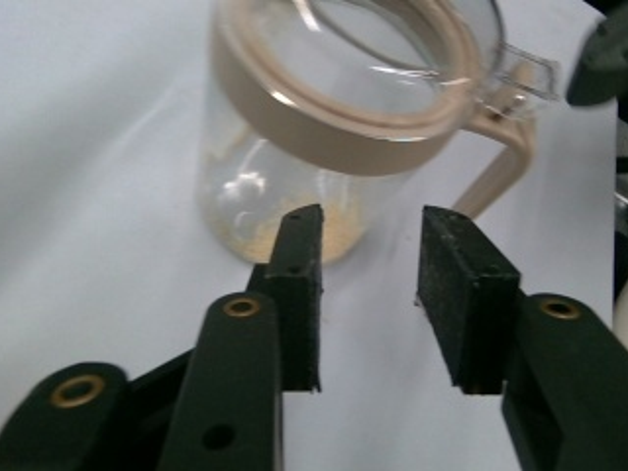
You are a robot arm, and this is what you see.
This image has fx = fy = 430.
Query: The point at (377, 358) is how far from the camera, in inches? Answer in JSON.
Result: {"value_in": 7.0}
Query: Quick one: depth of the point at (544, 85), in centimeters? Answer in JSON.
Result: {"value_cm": 14.3}
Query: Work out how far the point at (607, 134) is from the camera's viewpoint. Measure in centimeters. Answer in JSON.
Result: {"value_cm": 29.6}
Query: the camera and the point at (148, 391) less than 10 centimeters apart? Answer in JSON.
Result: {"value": true}
